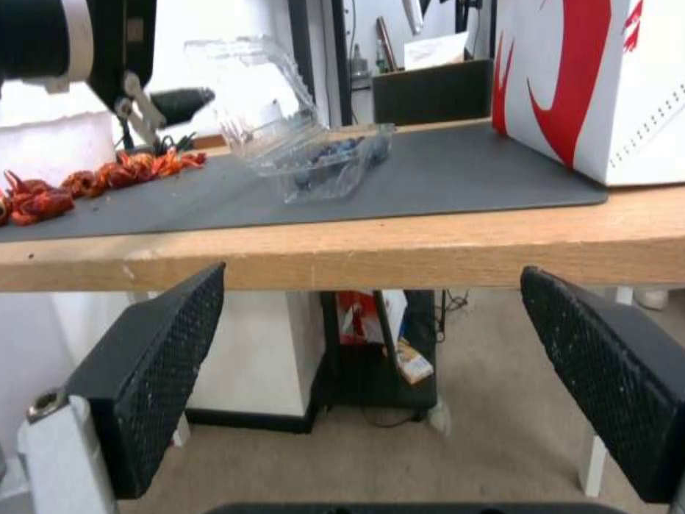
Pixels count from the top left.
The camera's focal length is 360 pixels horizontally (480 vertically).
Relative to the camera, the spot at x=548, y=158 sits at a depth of 13.5 inches.
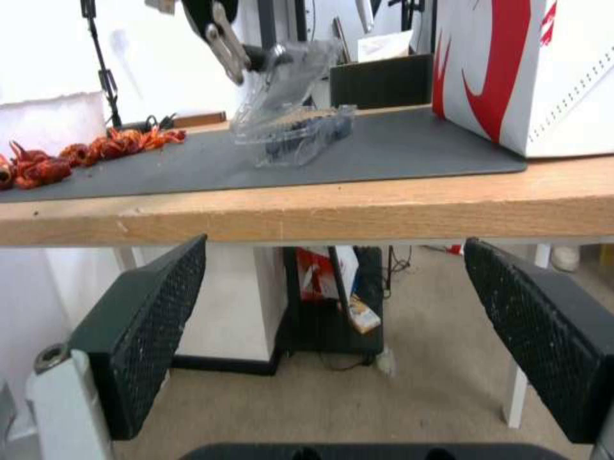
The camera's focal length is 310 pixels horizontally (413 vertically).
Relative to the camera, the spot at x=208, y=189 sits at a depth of 12.2 inches.
